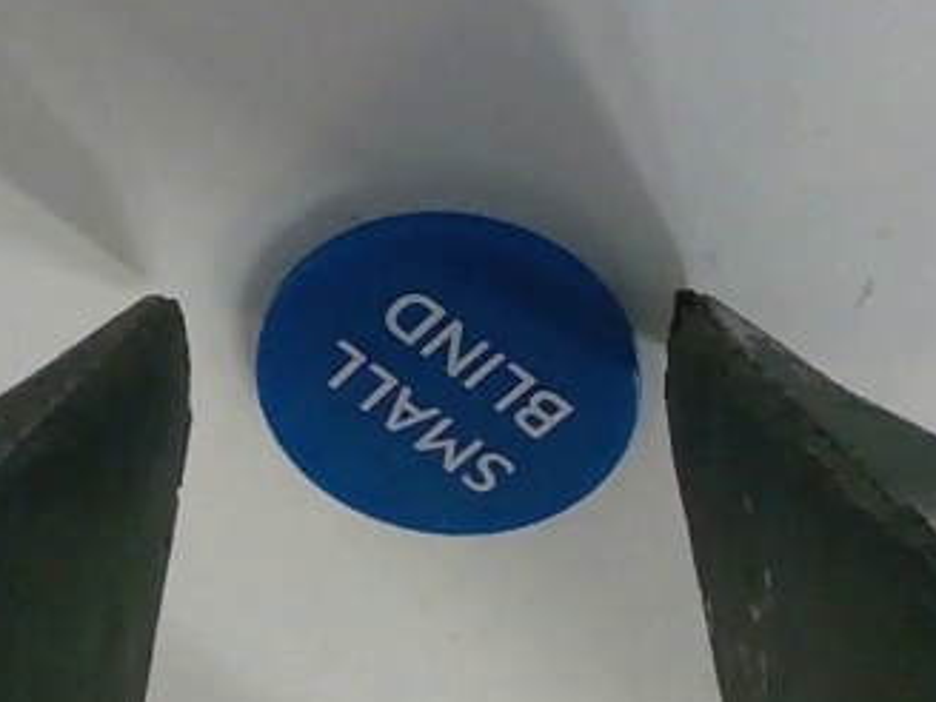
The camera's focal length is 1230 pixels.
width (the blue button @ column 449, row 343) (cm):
4.7
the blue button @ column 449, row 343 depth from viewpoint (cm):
14.9
